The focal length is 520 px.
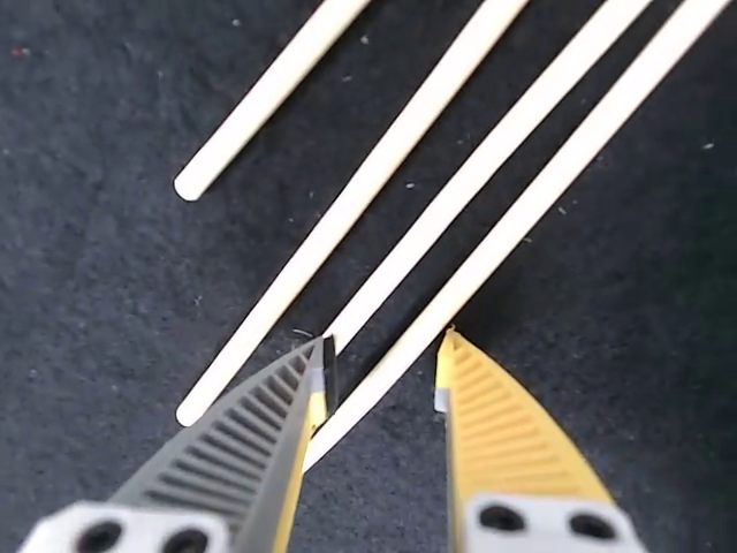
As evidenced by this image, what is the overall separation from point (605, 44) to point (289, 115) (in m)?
0.059

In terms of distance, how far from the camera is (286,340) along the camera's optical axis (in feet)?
0.397

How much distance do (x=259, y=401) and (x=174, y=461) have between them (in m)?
0.019

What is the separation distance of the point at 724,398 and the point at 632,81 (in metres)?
0.073

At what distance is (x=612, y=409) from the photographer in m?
0.119

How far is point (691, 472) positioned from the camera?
0.123 m

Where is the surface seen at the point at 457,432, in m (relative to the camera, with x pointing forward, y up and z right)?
(0.091, -0.028, 0.018)

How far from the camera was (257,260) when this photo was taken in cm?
11.5

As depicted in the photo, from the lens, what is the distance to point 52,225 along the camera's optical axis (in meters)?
0.117

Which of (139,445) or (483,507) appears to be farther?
(139,445)

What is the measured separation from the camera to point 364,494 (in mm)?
135

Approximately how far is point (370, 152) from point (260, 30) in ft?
0.100

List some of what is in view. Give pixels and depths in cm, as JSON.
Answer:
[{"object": "lowest chopstick", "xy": [554, 173], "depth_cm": 10.3}]

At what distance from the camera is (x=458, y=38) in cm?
9.6

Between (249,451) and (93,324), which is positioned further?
(93,324)

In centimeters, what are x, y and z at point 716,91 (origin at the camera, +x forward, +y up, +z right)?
(9.5, 3.2, 6.6)

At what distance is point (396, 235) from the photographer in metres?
0.110

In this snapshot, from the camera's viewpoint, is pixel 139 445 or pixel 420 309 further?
pixel 139 445
